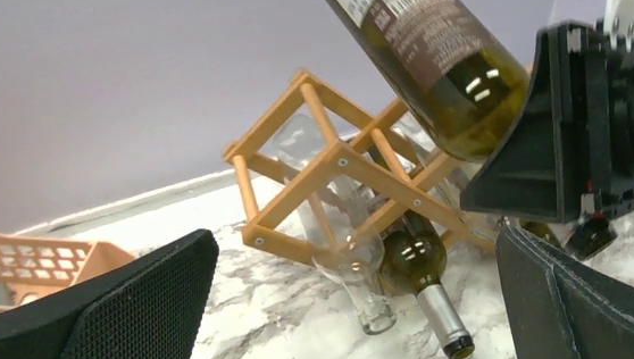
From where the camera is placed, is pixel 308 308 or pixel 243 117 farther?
pixel 243 117

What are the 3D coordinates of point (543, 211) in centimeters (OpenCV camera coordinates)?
(12.3, 1.8, 25.4)

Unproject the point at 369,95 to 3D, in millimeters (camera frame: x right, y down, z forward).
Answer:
(85, -131, 771)

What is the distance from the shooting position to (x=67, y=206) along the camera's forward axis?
68.5cm

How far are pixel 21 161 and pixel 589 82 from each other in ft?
2.037

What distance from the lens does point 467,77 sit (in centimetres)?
29.0

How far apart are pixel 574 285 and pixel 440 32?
0.241 meters

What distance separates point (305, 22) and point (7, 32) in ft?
1.049

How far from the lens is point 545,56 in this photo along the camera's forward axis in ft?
0.771

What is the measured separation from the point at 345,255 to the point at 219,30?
0.333 m

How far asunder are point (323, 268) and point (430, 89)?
200 mm

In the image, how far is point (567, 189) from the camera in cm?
23.6

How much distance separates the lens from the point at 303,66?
2.258 feet

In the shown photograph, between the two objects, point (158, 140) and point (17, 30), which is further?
point (158, 140)

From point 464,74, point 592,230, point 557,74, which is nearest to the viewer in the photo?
point 557,74

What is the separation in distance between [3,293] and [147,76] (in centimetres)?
28.3

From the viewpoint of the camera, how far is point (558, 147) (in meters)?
0.232

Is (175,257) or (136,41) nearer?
(175,257)

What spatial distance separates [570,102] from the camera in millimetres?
226

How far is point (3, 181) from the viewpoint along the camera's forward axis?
628 millimetres

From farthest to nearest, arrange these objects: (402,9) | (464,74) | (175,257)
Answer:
(402,9) → (464,74) → (175,257)

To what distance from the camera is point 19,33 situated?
532mm

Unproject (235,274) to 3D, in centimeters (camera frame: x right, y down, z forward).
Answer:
(-9.4, 11.3, 60.6)
